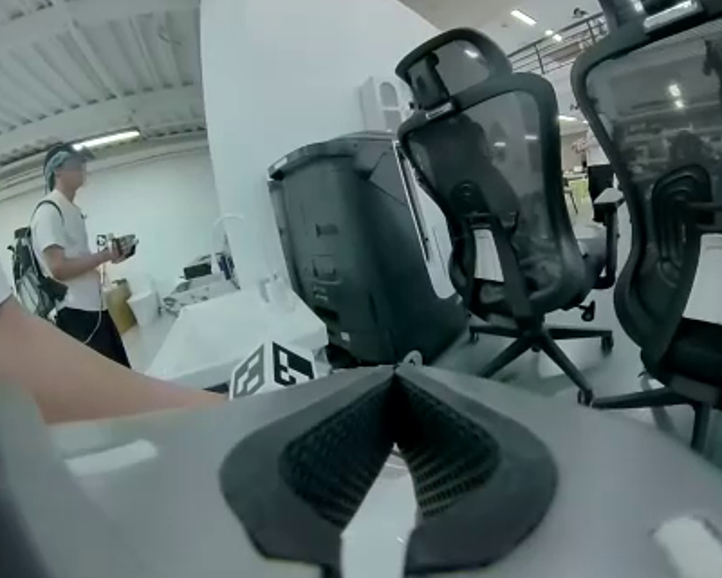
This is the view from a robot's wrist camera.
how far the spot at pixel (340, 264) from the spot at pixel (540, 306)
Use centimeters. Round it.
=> Around 70 centimetres.
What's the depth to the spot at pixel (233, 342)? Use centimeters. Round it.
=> Around 76 centimetres.
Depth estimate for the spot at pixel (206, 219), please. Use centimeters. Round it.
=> It's 360 centimetres away.
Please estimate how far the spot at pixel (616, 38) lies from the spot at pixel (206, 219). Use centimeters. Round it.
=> 433 centimetres
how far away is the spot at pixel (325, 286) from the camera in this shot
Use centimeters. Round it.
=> The spot at pixel (325, 286) sits about 112 centimetres away.
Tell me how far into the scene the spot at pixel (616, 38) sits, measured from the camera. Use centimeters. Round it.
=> Roughly 21 centimetres from the viewpoint.
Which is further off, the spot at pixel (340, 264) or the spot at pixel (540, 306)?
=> Looks like the spot at pixel (340, 264).
